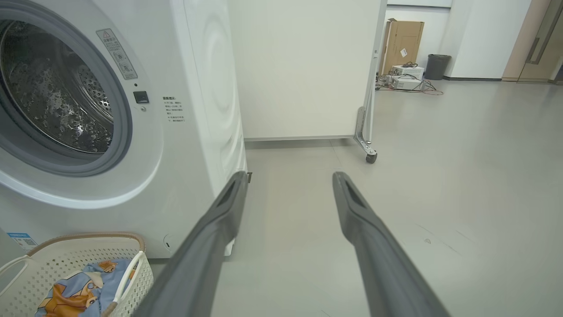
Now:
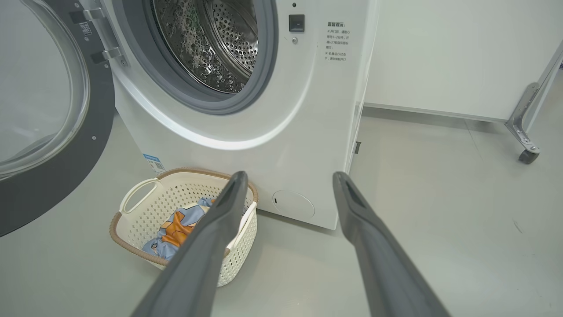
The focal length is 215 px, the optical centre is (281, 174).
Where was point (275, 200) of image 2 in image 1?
[167, 244]
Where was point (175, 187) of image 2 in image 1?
[52, 261]
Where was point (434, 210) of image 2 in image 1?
[311, 216]
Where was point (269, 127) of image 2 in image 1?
[141, 178]
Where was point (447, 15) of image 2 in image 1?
[290, 68]
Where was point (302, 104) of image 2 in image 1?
[162, 156]
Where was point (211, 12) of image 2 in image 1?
[77, 76]
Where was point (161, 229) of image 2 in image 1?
[39, 309]
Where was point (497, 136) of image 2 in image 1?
[351, 149]
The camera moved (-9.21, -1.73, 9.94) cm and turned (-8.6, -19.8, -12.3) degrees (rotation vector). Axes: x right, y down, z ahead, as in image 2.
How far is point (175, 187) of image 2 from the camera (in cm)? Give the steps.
In image 1: (52, 261)
Lens distortion: too large to triangulate
Depth by eye ≈ 56.8 cm
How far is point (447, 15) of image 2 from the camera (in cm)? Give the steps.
In image 1: (290, 68)
Lens distortion: too large to triangulate
Depth by eye ≈ 65.9 cm
